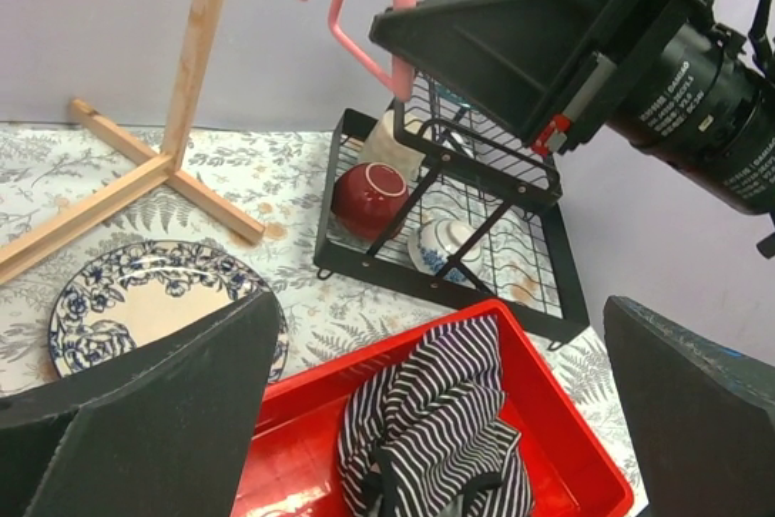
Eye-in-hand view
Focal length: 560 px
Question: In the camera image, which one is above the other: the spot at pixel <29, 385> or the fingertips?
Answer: the fingertips

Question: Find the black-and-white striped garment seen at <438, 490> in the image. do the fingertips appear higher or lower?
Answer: higher

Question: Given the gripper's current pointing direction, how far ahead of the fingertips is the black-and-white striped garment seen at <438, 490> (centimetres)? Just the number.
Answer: 6.5

